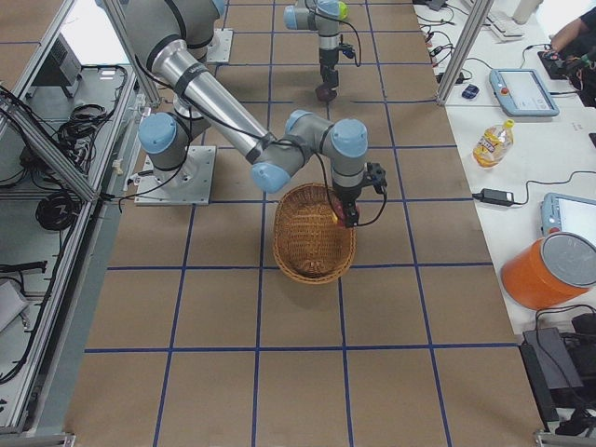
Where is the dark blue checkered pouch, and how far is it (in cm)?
(470, 91), 152.2 cm
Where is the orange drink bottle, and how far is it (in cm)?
(495, 142), 124.6 cm
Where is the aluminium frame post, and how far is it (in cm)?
(457, 68), 126.2 cm
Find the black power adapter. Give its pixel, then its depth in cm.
(503, 197), 124.8 cm
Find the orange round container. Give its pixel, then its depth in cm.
(553, 270), 91.5 cm
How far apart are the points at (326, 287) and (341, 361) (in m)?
0.210
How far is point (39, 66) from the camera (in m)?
1.539
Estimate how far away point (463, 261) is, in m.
1.063
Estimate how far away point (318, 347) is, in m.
0.947
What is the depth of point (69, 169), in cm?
176.9
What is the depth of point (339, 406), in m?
0.873
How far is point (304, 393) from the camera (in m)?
0.891
